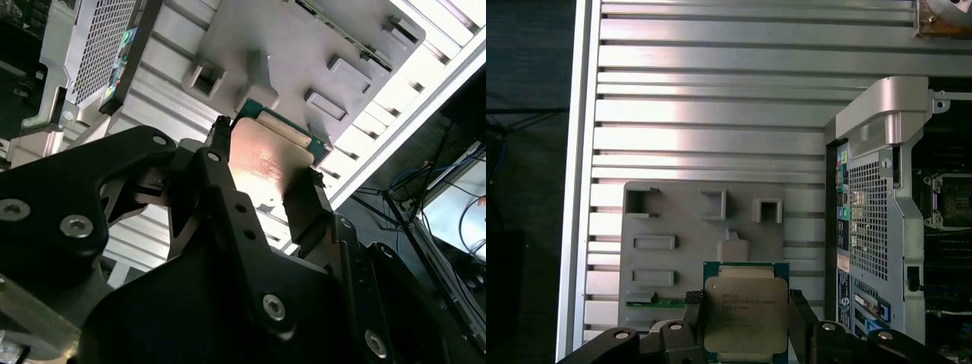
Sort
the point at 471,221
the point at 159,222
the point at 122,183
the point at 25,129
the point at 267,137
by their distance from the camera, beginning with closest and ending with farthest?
the point at 122,183 < the point at 267,137 < the point at 25,129 < the point at 159,222 < the point at 471,221

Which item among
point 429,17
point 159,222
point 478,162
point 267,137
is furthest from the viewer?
point 478,162

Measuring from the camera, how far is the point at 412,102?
0.390m

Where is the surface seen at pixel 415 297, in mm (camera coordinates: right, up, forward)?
(54, -36, 92)

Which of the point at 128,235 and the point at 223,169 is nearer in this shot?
the point at 223,169

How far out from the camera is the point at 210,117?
0.412m

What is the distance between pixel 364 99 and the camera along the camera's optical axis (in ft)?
1.252

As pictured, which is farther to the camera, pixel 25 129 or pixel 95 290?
pixel 25 129

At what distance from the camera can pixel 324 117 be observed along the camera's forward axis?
0.398 m

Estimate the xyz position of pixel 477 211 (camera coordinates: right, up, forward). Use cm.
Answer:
(108.8, -14.5, 137.5)

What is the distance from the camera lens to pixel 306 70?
366 millimetres

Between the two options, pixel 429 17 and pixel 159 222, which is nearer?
pixel 429 17

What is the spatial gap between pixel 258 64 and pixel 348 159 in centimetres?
20.9

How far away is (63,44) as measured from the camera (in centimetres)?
20.4

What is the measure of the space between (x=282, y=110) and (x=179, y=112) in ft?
0.460

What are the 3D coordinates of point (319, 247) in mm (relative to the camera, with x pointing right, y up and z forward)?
(29, -25, 112)

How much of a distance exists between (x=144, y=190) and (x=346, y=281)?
0.230ft

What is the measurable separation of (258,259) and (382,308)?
3.7cm

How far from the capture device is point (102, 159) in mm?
84

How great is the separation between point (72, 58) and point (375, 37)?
0.312 m

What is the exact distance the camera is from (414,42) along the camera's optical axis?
12.76 inches

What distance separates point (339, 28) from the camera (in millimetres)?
326

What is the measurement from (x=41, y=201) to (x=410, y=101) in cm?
43.1
